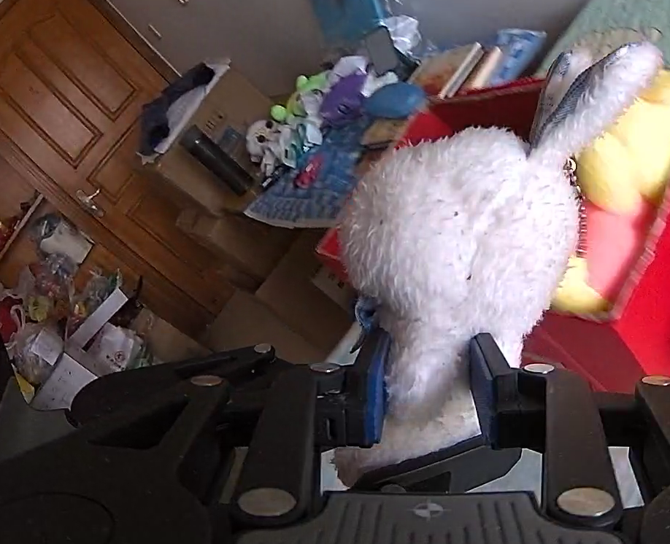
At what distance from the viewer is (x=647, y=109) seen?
0.785 feet

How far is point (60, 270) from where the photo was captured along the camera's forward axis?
2538 mm

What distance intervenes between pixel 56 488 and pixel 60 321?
2.640 metres

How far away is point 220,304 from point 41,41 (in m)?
1.649

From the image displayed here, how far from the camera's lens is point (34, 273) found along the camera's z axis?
2.515m

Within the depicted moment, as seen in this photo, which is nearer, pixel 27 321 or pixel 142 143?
pixel 142 143

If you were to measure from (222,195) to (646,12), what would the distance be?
3.607ft

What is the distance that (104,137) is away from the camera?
2.511 m

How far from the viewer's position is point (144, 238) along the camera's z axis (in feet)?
8.752

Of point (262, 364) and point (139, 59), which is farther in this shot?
point (139, 59)

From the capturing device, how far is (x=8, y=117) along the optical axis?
2262 mm

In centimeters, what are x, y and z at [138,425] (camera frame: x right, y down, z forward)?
(-3.1, 2.4, 8.0)

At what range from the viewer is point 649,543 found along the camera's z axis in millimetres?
47

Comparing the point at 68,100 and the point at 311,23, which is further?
the point at 68,100

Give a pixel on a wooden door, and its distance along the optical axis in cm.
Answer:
(58,118), 238.5 cm

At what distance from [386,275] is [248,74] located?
1.965 m

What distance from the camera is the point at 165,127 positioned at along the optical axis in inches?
53.89

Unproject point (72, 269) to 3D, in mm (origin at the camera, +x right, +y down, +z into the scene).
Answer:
(-1348, 19, 2562)
